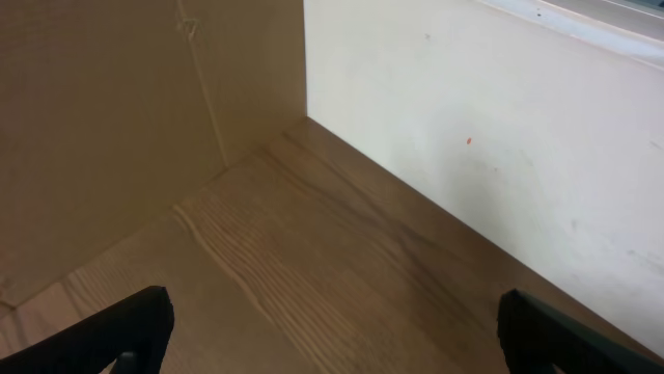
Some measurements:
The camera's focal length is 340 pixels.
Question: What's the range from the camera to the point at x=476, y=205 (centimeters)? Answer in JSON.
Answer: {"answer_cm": 57.8}

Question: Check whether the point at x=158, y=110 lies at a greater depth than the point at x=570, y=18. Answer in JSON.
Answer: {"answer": true}

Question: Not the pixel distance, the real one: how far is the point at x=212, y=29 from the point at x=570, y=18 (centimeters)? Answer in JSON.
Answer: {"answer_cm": 44.8}

